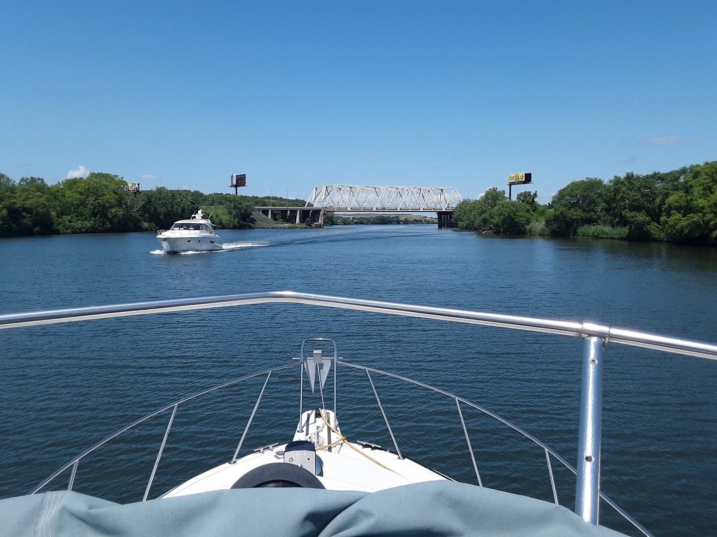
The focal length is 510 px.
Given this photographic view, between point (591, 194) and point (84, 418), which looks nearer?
point (84, 418)

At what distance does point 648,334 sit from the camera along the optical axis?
5.31 ft

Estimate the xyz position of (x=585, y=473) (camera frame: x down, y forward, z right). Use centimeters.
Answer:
(64, 159, 71)

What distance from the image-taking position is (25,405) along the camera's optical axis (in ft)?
32.1

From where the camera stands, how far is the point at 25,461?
7.89 m

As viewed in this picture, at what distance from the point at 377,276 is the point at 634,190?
43011 millimetres

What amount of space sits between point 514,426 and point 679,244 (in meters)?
56.1

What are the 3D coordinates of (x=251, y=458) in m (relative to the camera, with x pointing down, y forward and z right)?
(1.27, 3.41, -0.72)

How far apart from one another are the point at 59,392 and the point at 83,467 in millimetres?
3305

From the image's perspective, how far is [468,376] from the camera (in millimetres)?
11422

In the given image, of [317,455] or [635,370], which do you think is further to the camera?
[635,370]

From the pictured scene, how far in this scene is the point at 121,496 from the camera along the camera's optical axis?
7.05m

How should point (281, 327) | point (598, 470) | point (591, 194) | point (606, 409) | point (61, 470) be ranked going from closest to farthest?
point (598, 470)
point (61, 470)
point (606, 409)
point (281, 327)
point (591, 194)

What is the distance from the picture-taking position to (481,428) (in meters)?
9.04

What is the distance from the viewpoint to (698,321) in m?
17.0

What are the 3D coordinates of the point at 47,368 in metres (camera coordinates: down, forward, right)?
(2.34, 11.88, -7.25)

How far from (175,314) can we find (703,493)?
1529 centimetres

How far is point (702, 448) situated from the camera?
27.8 ft

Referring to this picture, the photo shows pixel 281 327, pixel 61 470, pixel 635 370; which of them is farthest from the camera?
pixel 281 327

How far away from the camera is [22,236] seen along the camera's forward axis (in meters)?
69.3

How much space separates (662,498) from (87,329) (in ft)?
49.3

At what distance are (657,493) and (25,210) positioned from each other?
8036 centimetres
